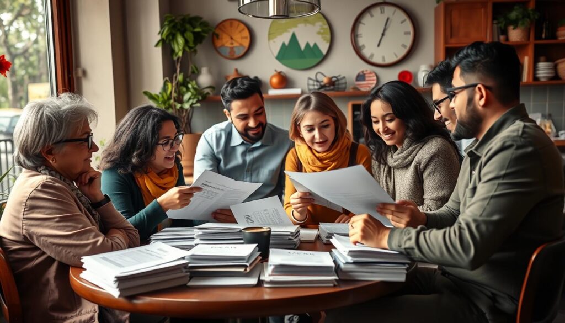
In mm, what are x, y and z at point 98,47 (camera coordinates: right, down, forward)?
(-1543, -958, 4074)

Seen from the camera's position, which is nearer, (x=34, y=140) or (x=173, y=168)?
(x=34, y=140)

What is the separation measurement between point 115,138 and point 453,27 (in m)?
3.37

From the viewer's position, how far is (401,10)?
459 centimetres

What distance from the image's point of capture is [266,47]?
473cm

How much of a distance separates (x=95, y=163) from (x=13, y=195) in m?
2.69

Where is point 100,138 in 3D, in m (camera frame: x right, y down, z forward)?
(-1.55, -0.20, 4.13)

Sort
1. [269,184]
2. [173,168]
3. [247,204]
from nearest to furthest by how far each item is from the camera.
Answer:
[247,204] < [173,168] < [269,184]

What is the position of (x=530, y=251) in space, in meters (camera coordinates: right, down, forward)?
(0.64, 0.23, 1.26)

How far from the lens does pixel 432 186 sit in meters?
2.07

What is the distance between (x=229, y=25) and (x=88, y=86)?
146 centimetres

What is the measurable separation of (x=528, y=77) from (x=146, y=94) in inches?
134

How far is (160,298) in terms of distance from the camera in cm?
113

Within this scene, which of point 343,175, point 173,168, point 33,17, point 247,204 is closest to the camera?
point 343,175

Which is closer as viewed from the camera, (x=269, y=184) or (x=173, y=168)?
(x=173, y=168)

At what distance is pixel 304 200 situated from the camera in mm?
1858

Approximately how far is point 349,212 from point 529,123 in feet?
3.24

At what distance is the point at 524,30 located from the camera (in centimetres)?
428

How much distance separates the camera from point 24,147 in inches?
58.6

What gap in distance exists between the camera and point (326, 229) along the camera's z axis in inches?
66.3

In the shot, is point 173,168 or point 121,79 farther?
point 121,79

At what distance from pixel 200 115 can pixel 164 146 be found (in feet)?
9.25

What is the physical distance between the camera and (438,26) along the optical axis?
176 inches
